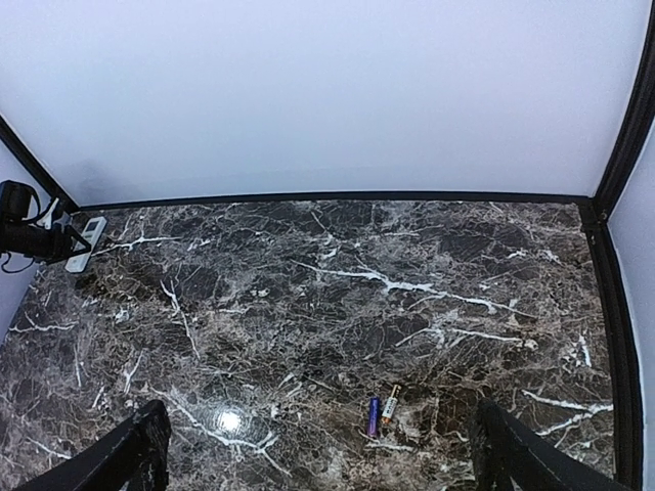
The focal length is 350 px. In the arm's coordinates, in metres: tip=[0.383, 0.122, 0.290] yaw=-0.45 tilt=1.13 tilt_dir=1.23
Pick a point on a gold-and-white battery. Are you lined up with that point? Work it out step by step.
Gold-and-white battery: pixel (390, 402)
Spot straight below the gripper: (382, 463)
Offset right in the picture ≈ 0.014 m
Offset up in the picture ≈ 0.066 m
Picture right, in the arm's axes = (cos(yaw), sin(yaw)) = (cos(-0.45), sin(-0.45)) = (0.900, -0.435)
Picture up, in the arm's axes = (-sin(yaw), cos(yaw)) = (0.435, 0.900)
Move = offset right · picture right + offset up · picture up = 0.014 · (0.900, -0.435) + 0.066 · (0.435, 0.900) = (0.041, 0.053) m
Goal = tip + move = (0.383, 0.122) + (0.041, 0.053) = (0.424, 0.175) m
Distance to move = √(0.041² + 0.053²) = 0.067 m
Lined up (within 0.02 m)? 0.067 ≥ 0.02, so no
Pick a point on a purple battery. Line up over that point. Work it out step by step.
Purple battery: pixel (374, 415)
Spot straight below the gripper: (382, 463)
Offset right in the picture ≈ -0.005 m
Offset up in the picture ≈ 0.052 m
Picture right, in the arm's axes = (cos(yaw), sin(yaw)) = (cos(-0.45), sin(-0.45)) = (0.900, -0.435)
Picture up, in the arm's axes = (-sin(yaw), cos(yaw)) = (0.435, 0.900)
Move = offset right · picture right + offset up · picture up = -0.005 · (0.900, -0.435) + 0.052 · (0.435, 0.900) = (0.018, 0.049) m
Goal = tip + move = (0.383, 0.122) + (0.018, 0.049) = (0.401, 0.171) m
Distance to move = √(0.018² + 0.049²) = 0.052 m
Lined up already (within 0.02 m)? 0.052 ≥ 0.02, so no
